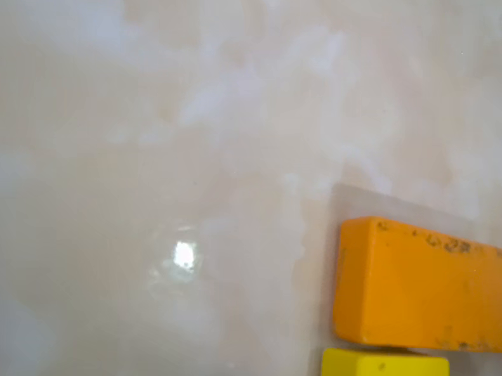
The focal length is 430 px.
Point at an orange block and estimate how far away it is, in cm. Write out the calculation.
Pixel: (429, 290)
Edge pixels: (453, 349), (462, 240)
Span in the image = sqrt((462 - 453)^2 + (349 - 240)^2) = 109 px
Physical span: about 2.7 cm
Distance from the camera = focal length * physical span / span in the image = 430 * 2.7 / 109 = 10.7 cm
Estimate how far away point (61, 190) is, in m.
0.081
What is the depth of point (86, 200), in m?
0.083
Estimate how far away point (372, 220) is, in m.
0.100
